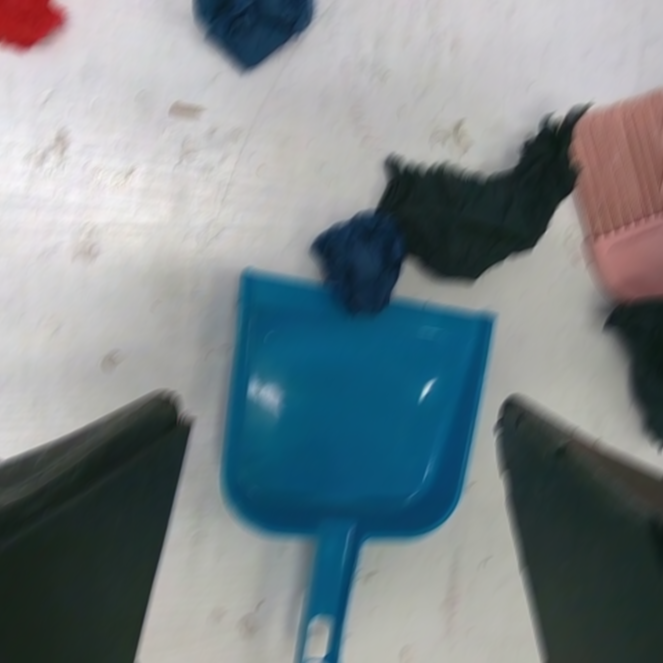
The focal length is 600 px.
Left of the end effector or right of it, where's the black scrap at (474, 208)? right
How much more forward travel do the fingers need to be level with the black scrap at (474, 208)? 0.133 meters
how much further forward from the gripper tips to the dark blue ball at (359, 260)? 0.111 meters
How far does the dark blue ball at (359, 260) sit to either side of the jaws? right: 0.004 meters
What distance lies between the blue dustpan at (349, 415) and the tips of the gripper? 0.141 meters
